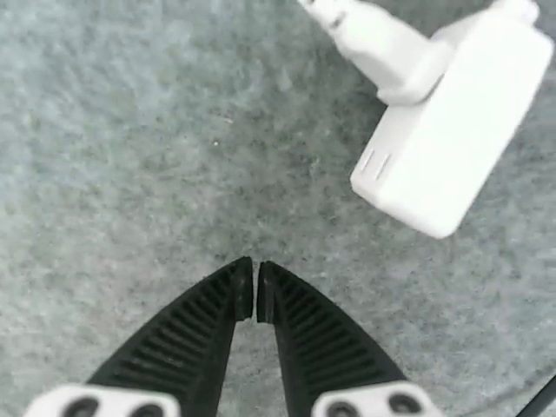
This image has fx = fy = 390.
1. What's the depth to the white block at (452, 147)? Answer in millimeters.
roughly 83 millimeters
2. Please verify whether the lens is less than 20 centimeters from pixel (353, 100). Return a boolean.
true
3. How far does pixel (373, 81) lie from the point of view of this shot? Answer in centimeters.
roughly 9.3 centimeters
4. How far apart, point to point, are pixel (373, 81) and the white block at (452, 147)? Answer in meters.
roughly 0.024 meters
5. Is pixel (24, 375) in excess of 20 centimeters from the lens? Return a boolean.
false
